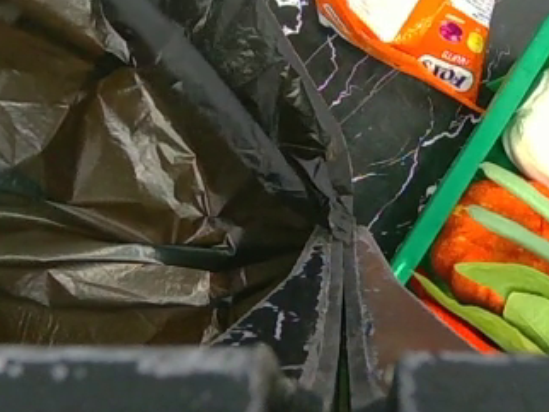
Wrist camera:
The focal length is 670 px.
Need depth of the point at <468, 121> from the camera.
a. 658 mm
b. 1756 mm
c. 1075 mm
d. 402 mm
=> d. 402 mm
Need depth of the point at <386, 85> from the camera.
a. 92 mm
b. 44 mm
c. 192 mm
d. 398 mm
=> d. 398 mm
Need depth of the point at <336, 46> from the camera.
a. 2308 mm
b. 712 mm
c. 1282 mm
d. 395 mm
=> d. 395 mm
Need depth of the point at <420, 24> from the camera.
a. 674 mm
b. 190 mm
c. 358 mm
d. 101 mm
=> c. 358 mm
